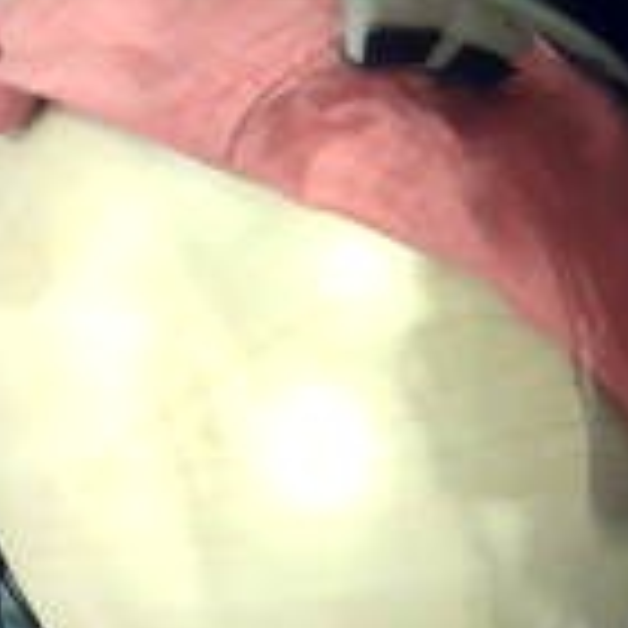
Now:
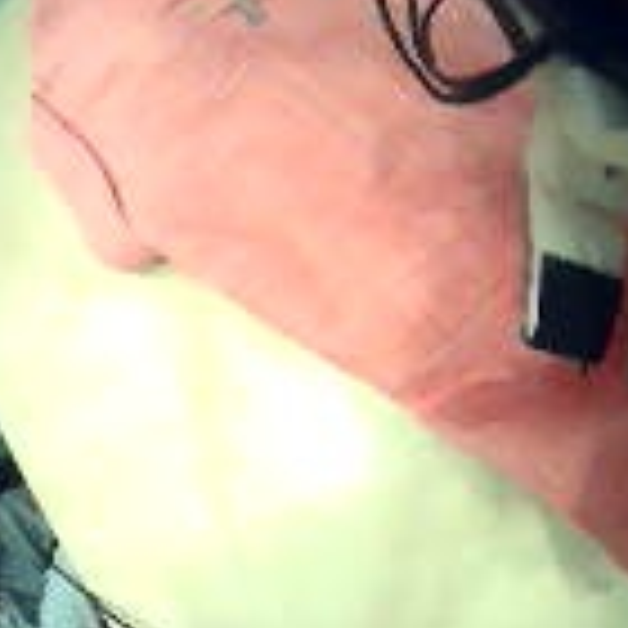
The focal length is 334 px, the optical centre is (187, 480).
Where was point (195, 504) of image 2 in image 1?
[154, 579]
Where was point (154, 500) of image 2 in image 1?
[106, 563]
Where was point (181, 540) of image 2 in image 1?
[140, 616]
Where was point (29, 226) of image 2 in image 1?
out of view
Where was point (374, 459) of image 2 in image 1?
[425, 557]
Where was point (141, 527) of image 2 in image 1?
[94, 590]
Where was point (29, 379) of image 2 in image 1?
out of view
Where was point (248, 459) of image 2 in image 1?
[225, 534]
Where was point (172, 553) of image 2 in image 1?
out of view
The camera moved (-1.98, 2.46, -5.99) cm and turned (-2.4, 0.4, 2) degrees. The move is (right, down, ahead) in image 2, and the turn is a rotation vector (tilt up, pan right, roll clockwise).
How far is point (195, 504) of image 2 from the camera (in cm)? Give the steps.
In image 1: (154, 579)
Lens distortion: small
Corrected for the turn = (154, 579) rotated by (2.4, -0.4, -2) degrees = (155, 565)
Shift in y = 565 - 504 = 61 px
Pixels from centre = 565 - 480 = 85 px
Depth = (focal length · move down - pixels from centre · move ahead) / shift = (334 · 2.46 - 85 · (-5.99)) / 61 = (821.64 - (-509.15)) / 61 = 1330.79 / 61 = 21.8 cm
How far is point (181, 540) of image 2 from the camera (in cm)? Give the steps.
In image 1: (140, 616)
Lens distortion: too large to triangulate
Estimated depth ≈ 23.5 cm
